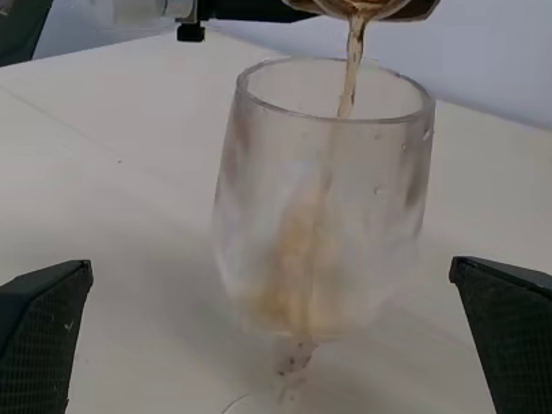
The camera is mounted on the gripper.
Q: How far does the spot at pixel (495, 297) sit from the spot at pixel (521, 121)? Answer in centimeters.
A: Around 65.3 centimeters
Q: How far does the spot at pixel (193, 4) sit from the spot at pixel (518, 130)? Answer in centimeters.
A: Around 56.3 centimeters
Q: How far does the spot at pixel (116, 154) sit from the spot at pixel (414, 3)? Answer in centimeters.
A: Around 39.0 centimeters
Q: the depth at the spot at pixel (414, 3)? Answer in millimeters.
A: Around 167 millimeters
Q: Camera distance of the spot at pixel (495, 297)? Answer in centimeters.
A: Around 9.2 centimeters
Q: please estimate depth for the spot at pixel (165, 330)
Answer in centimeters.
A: Around 31.3 centimeters
